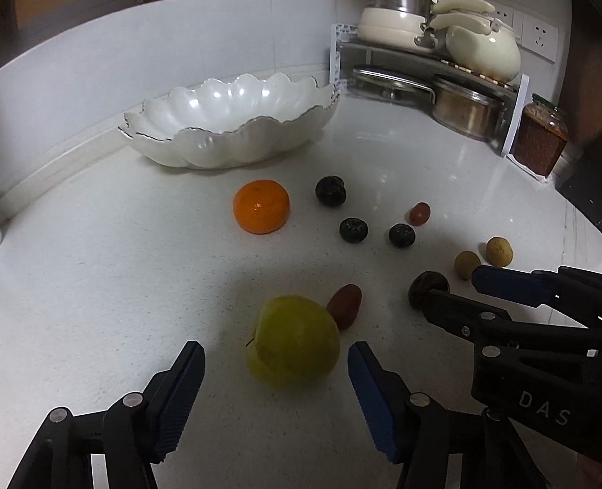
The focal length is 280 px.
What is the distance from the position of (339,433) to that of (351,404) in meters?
0.02

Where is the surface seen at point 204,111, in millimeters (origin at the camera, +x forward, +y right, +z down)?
(397, -152, -222)

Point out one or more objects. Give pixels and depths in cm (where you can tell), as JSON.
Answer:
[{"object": "kettle", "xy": [482, 49]}, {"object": "green apple", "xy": [293, 342], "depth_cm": 11.2}, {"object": "empty white scalloped bowl", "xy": [229, 141], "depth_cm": 23.8}, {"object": "red jar", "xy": [540, 136]}]

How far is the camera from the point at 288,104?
1.287 ft

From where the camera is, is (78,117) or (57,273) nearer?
(57,273)

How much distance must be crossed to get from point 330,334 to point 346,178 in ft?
0.66

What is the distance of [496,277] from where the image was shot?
0.14m

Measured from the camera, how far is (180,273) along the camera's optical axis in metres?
0.19

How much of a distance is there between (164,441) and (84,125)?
18.93 inches

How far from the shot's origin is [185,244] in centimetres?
21.4

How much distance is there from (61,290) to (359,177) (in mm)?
315

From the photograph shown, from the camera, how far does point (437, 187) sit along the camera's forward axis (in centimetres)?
28.7

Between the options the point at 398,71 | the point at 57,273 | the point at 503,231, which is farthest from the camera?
the point at 398,71

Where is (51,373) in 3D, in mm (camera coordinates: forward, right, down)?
(122, -180, 88)

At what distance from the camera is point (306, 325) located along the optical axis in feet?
0.38

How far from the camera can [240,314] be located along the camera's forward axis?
0.17 m

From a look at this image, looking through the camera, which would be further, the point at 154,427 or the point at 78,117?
the point at 78,117

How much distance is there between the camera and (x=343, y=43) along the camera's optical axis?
1.526 feet
